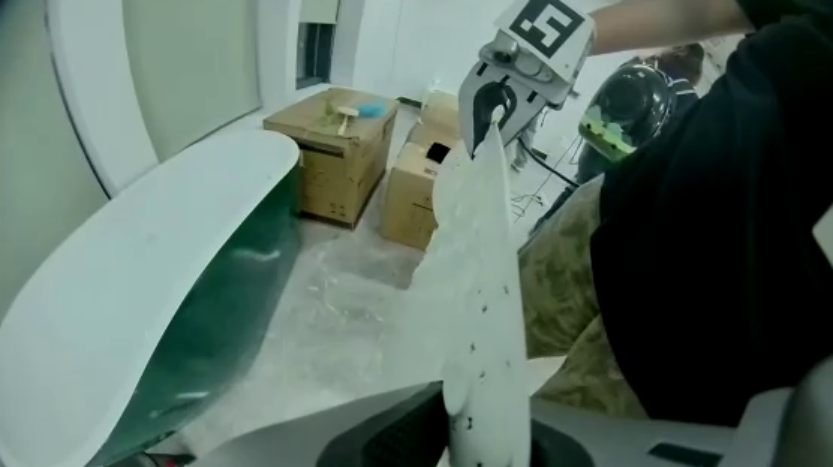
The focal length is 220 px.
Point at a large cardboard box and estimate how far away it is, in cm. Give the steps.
Position in the image: (406, 214)
Opposite edges: (405, 243), (422, 147)
Apparent size = sqrt((422 - 405)^2 + (243 - 147)^2) = 97 px
Physical size: about 50.9 cm
Distance = focal length * physical size / apparent size = 220 * 50.9 / 97 = 115.4 cm
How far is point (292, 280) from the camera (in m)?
0.940
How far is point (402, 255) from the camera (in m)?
1.231
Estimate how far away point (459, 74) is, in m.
2.421
